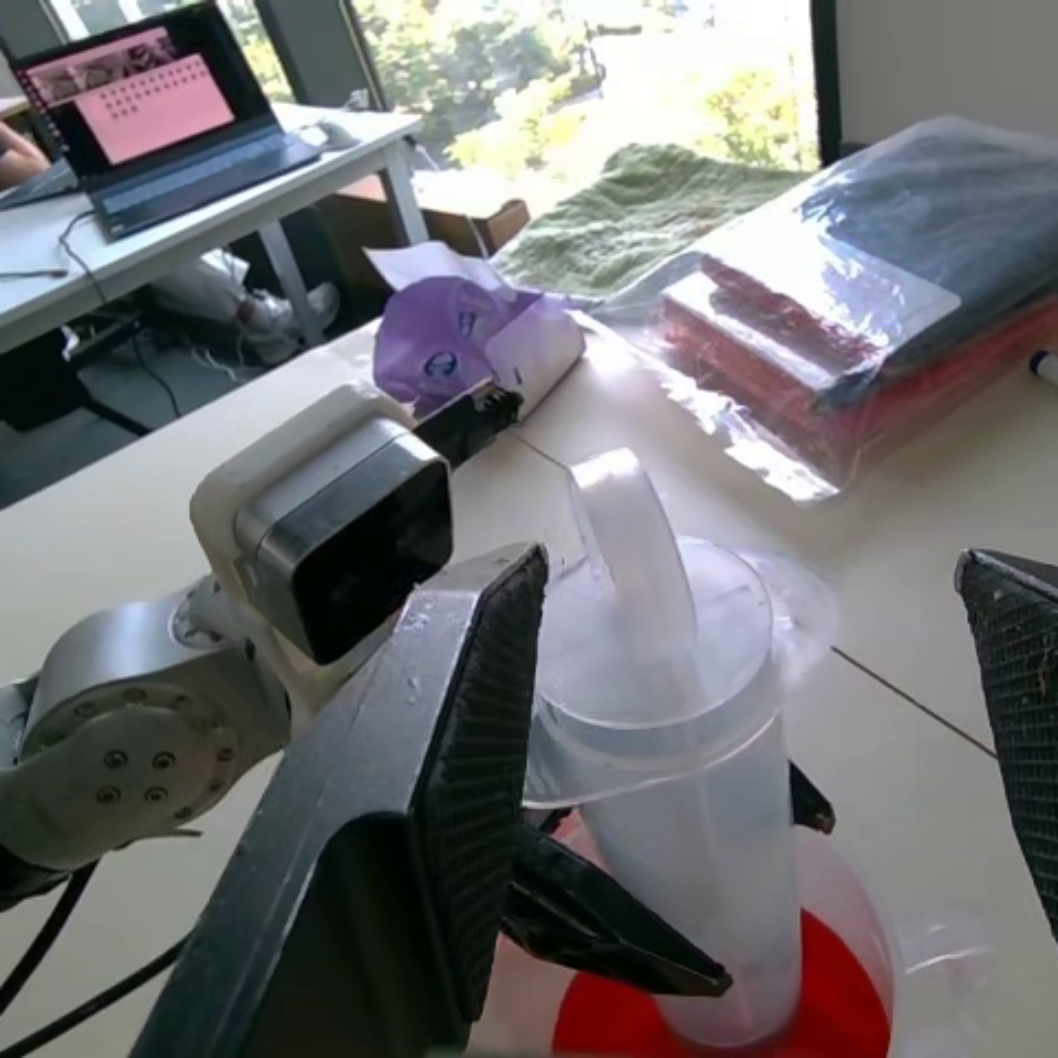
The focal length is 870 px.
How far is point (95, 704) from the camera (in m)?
0.226
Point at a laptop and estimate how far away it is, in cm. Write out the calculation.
Position in the image: (155, 109)
Edge pixels: (59, 153), (255, 75)
Apparent size = sqrt((255 - 59)**2 + (153 - 75)**2) = 211 px
True size ~ 33.7 cm
Distance = focal length * true size / apparent size = 870 * 33.7 / 211 = 139.0 cm
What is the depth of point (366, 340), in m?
0.721
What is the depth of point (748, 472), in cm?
49.1
